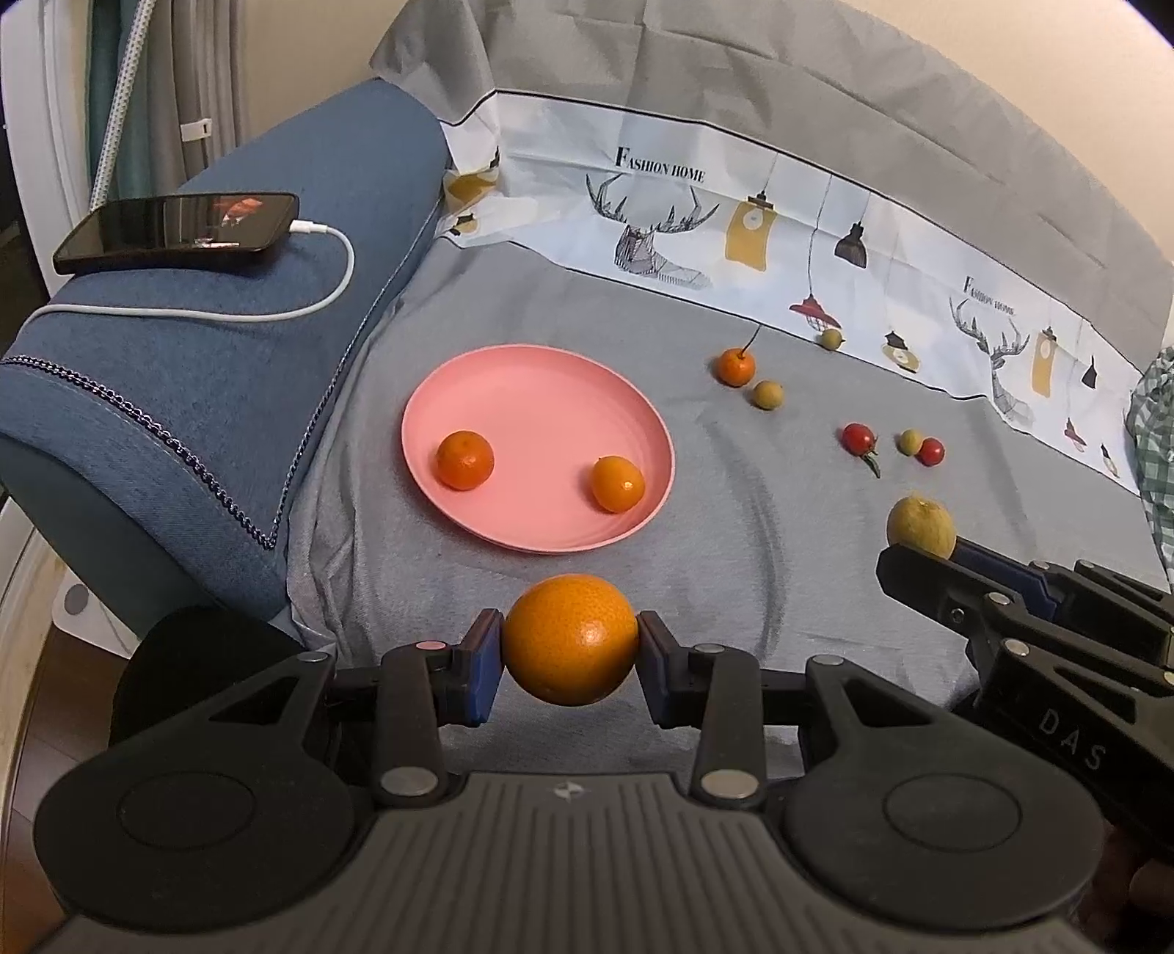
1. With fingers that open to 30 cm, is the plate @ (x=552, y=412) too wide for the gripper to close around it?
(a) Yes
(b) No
(b) No
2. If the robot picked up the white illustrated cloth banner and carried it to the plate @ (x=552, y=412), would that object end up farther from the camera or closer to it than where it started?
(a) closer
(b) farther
(a) closer
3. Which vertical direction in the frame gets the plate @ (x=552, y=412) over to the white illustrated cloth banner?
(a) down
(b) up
(b) up
